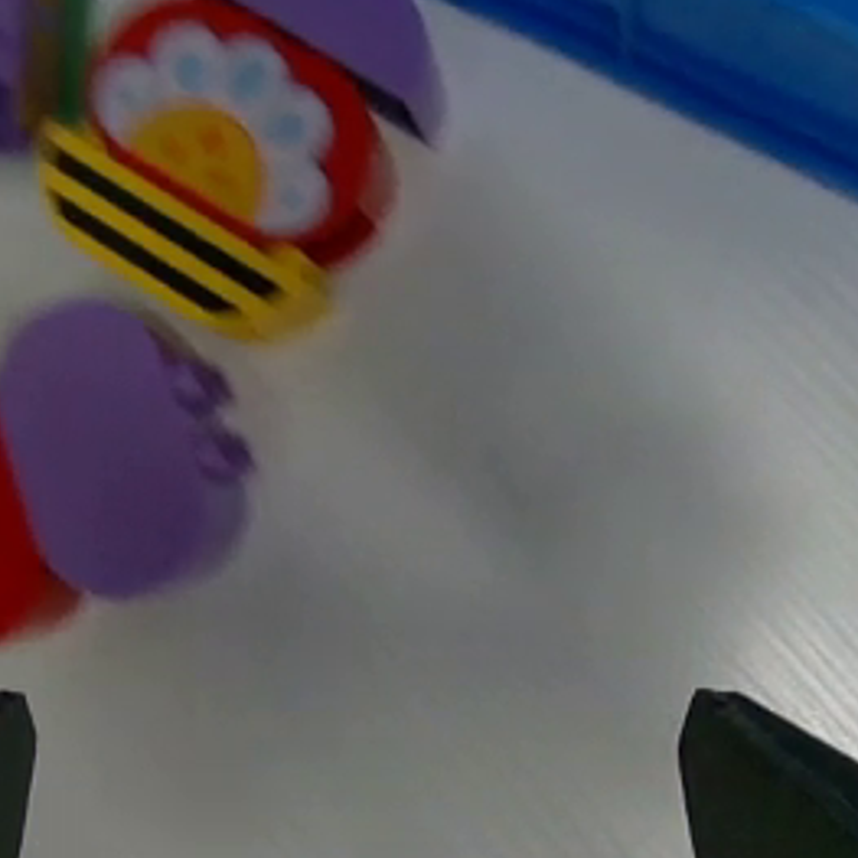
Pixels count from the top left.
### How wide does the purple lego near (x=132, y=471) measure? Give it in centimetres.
That'd be about 4.4 cm.

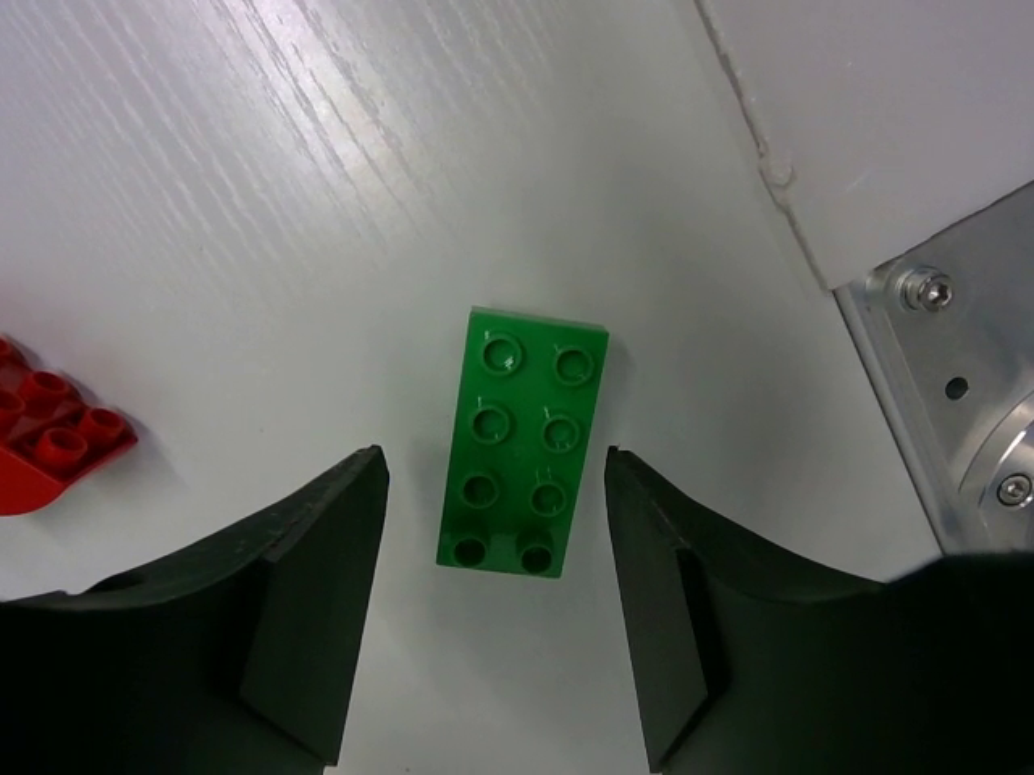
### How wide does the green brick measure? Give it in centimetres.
That'd be about 3.0 cm.

